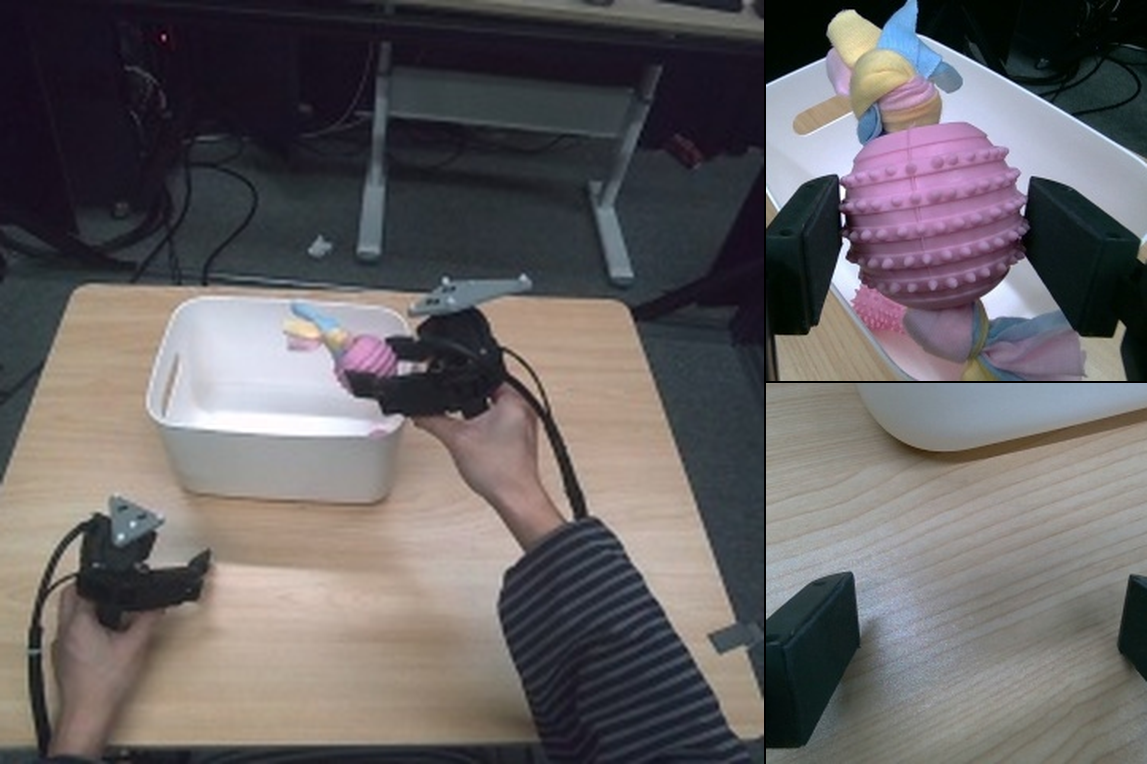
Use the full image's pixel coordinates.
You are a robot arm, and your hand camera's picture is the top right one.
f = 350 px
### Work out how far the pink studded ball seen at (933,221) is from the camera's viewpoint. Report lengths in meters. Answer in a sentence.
The z-distance from the camera to the pink studded ball seen at (933,221) is 0.081 m.

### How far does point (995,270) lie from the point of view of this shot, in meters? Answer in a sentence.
The camera is separated from point (995,270) by 0.089 m.

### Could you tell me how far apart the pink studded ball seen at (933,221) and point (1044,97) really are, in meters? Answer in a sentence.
As the crow flies, the pink studded ball seen at (933,221) to point (1044,97) is 1.477 m.

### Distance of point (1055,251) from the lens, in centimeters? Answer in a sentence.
The depth of point (1055,251) is 8.9 cm.

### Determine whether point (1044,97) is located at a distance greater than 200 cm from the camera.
No

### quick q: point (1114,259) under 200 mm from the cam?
Yes

